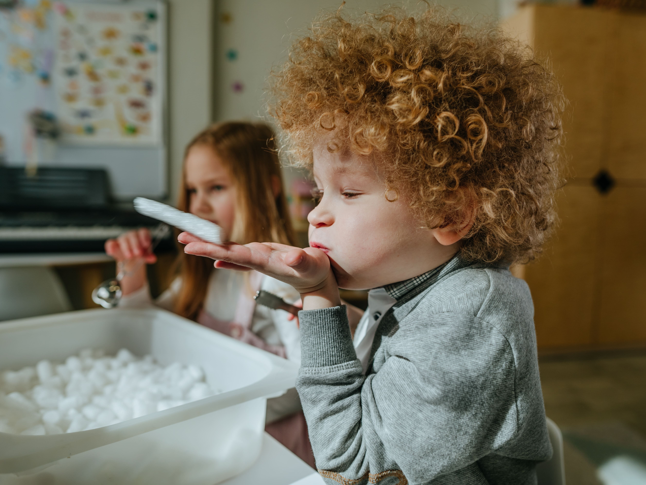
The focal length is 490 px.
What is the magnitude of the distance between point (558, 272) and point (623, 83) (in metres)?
1.03

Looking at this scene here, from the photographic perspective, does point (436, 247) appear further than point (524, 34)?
No

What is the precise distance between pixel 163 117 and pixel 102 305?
180cm

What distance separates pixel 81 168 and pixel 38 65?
0.50 metres

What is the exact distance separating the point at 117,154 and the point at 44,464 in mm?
2288

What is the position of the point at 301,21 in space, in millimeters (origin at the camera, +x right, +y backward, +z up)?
(-38, -872, 390)

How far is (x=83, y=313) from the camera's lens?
0.85 m

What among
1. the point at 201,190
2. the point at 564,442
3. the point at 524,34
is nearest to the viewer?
the point at 564,442

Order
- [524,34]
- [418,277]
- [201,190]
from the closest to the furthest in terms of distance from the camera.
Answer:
[418,277] → [201,190] → [524,34]

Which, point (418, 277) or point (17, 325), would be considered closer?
point (418, 277)

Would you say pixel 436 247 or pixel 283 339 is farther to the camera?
pixel 283 339

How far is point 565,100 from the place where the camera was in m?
0.57

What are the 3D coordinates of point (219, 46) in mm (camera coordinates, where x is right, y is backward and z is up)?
(-522, -2522, 991)

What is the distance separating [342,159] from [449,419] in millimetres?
258

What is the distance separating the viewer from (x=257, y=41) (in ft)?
8.29

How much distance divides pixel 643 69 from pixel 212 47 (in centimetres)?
222

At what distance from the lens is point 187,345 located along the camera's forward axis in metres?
0.77

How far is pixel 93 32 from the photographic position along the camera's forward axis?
2.37 m

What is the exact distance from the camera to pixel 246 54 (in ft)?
8.36

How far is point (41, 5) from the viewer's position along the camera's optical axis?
2289 millimetres

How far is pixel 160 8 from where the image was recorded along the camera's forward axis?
7.80 ft

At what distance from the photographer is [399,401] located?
433mm

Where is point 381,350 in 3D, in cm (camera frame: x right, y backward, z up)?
(6, -53, -12)
